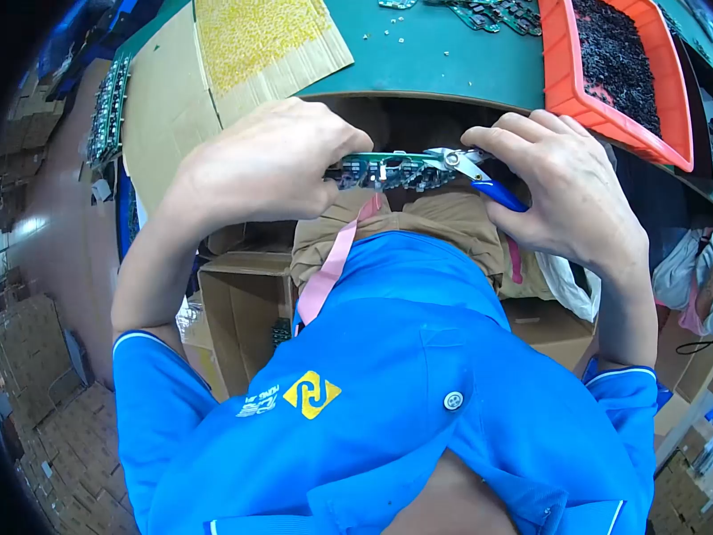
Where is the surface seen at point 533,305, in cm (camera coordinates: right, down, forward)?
(61.6, 12.7, 80.5)

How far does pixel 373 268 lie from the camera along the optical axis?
33.4 centimetres

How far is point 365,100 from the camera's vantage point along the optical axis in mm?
461

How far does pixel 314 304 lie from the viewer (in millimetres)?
325

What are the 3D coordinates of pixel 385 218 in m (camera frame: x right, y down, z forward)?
(0.045, -0.077, 0.425)

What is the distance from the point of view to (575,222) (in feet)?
0.407

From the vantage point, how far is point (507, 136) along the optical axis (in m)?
0.142

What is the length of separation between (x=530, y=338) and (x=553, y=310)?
17.6 cm

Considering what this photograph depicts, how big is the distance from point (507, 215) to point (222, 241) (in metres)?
0.837

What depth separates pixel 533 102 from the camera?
0.676 feet

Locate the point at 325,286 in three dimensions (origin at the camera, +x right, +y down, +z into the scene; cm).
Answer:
(-3.8, 2.3, 33.6)

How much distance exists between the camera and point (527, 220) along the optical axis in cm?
15.9

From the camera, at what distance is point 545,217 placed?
0.462 ft

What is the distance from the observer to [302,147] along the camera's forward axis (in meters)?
0.140
